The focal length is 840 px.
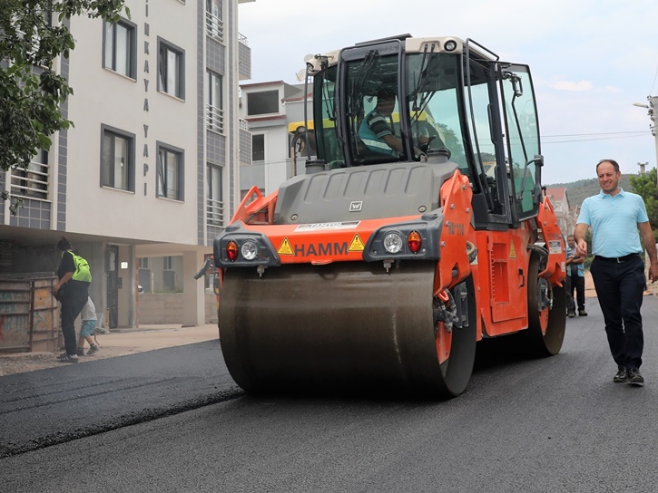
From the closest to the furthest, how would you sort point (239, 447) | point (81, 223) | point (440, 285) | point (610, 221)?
point (239, 447) → point (440, 285) → point (610, 221) → point (81, 223)

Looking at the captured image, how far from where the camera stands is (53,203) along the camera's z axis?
1624 centimetres

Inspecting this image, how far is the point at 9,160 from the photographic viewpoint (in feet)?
25.8

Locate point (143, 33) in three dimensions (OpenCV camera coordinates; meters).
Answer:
(-4.34, -4.99, 19.80)

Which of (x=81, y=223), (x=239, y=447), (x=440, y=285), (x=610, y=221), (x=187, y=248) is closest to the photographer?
(x=239, y=447)

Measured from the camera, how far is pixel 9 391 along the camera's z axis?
799 cm

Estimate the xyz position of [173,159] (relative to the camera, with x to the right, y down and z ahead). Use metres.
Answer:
(-3.91, -2.21, 21.27)

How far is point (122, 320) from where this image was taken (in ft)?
72.4

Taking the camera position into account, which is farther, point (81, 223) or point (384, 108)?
point (81, 223)

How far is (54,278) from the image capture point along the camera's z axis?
1412cm

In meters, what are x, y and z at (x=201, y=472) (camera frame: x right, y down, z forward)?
(-0.65, 1.15, 4.28)

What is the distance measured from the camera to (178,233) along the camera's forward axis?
21.1 meters

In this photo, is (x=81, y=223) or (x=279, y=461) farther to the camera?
(x=81, y=223)

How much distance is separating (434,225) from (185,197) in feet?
53.8

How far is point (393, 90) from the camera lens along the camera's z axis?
722cm

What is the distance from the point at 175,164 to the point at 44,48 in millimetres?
13312

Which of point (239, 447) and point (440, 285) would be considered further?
point (440, 285)

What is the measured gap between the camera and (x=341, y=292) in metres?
5.92

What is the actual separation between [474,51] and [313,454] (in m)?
4.23

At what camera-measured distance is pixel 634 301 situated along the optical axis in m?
6.72

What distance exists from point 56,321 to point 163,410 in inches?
334

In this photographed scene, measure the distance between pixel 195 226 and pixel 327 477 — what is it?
18.3 meters

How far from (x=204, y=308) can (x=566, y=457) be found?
67.3 ft
